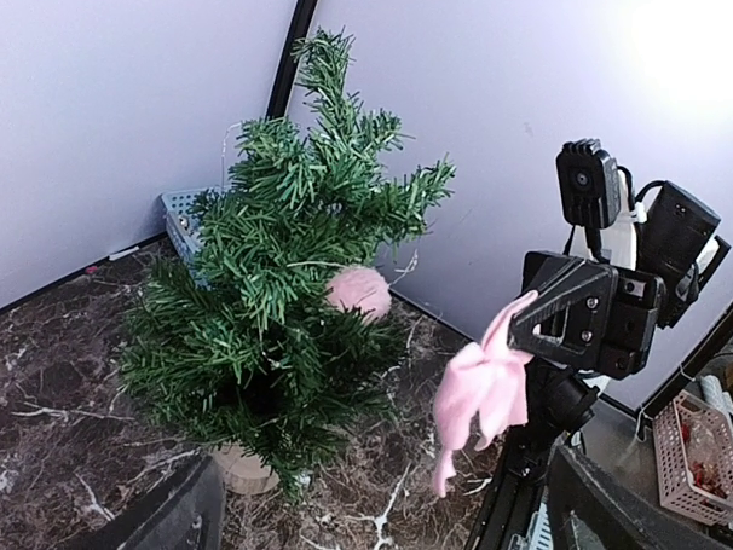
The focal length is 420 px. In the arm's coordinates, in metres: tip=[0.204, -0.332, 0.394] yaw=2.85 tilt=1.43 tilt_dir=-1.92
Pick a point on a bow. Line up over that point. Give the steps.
Bow: at (484, 387)
Where the gripper would land: below the image
Gap right in the image ≈ 0.063 m
Gap up in the image ≈ 0.076 m
Image right, in the arm's axes = (cos(yaw), sin(yaw)) = (cos(2.85), sin(2.85)) = (-0.958, 0.287)
Image up, in the arm's axes = (-sin(yaw), cos(yaw)) = (-0.287, -0.958)
Move = gap right * image right + gap up * image up = 0.063 * (-0.958, 0.287) + 0.076 * (-0.287, -0.958) = (-0.082, -0.055) m
New position = tip + move = (0.204, -0.332) + (-0.082, -0.055) = (0.122, -0.387) m
Distance to move = sqrt((-0.082)^2 + (-0.055)^2) = 0.099 m
Lined up to begin with (within 0.02 m)? 0.099 >= 0.02, so no
